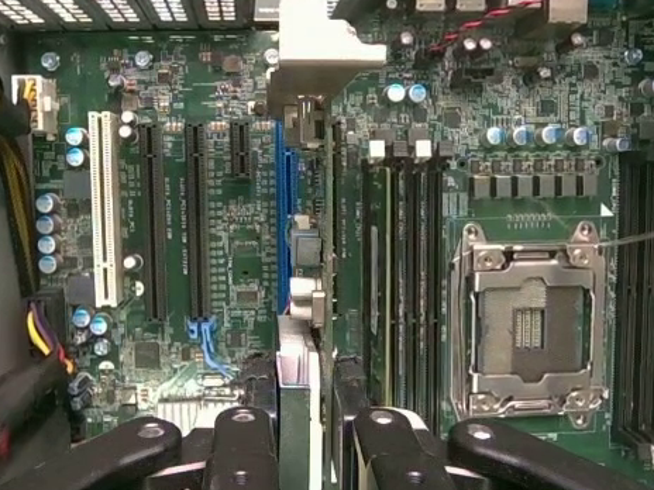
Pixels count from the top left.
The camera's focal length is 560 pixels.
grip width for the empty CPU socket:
7.7 cm
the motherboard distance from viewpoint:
25.3 cm
